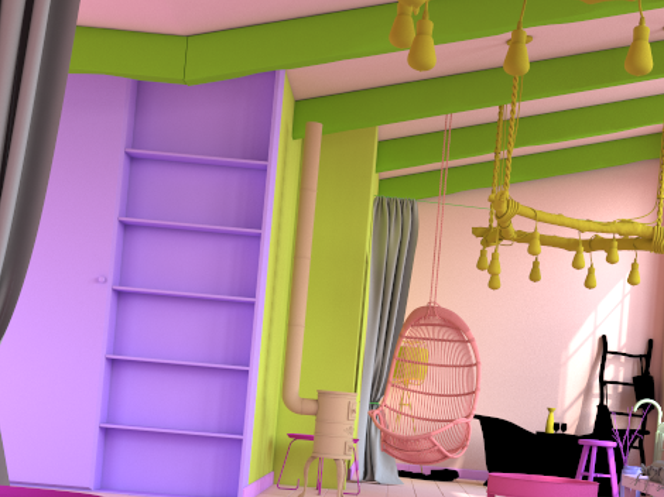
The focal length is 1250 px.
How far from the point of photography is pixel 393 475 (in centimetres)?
1181

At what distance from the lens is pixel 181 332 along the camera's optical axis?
8.86 m

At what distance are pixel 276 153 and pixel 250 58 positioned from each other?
3.53ft

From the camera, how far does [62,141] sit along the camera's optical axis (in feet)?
28.9

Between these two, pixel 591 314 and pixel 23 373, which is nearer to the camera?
pixel 23 373

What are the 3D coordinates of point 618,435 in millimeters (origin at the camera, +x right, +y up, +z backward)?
(2823, -1839, -12102)

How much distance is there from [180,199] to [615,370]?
262 inches

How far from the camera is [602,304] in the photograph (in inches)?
548

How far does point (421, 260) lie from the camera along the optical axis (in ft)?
46.2

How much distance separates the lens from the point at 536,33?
921 centimetres

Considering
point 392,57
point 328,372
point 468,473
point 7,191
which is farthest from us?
point 468,473

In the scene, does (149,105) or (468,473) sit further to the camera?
(468,473)

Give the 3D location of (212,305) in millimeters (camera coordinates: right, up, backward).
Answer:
(-831, -406, -8874)

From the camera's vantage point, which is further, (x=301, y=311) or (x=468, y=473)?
(x=468, y=473)

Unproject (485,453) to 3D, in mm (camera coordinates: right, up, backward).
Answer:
(1591, -2134, -12844)

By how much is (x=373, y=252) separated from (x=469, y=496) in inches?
103

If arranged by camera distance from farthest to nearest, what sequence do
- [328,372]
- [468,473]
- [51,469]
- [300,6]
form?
[468,473] → [328,372] → [51,469] → [300,6]

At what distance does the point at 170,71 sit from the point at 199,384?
219 cm

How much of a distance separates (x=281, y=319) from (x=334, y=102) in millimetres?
1820

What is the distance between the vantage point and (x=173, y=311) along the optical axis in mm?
8881

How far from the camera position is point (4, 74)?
4.13 metres

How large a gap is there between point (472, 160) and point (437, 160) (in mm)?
1894

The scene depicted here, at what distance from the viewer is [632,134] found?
1384 cm
